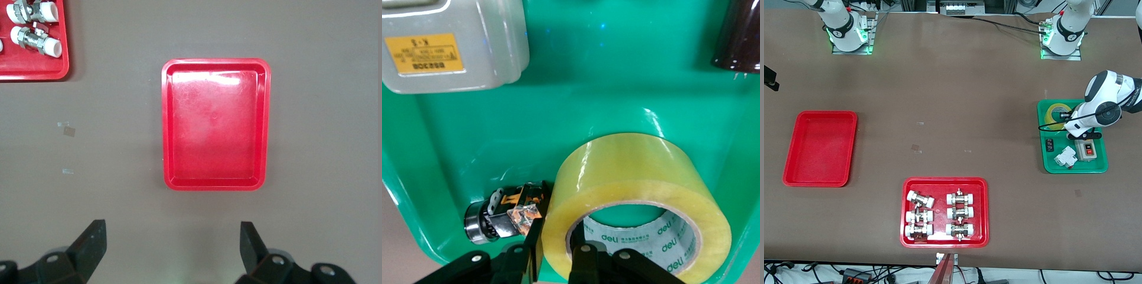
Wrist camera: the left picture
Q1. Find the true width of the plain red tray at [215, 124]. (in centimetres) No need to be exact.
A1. 26 centimetres.

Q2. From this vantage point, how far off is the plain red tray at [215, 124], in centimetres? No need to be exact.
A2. 60 centimetres.

